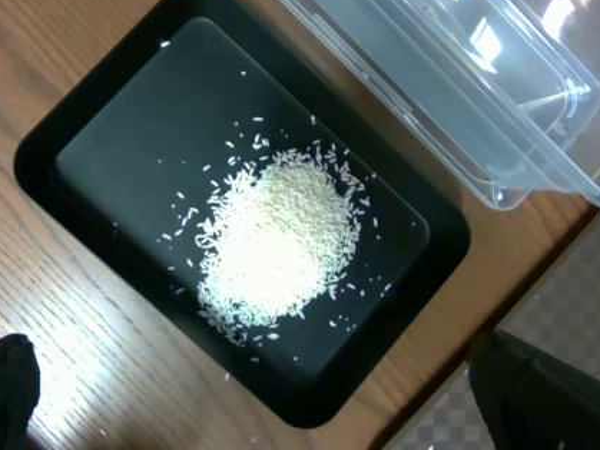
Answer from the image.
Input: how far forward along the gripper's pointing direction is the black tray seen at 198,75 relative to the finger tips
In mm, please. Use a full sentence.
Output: The black tray seen at 198,75 lies ahead of the gripper tips, along the gripper axis, by 281 mm.
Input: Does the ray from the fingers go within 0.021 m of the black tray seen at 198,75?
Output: No.
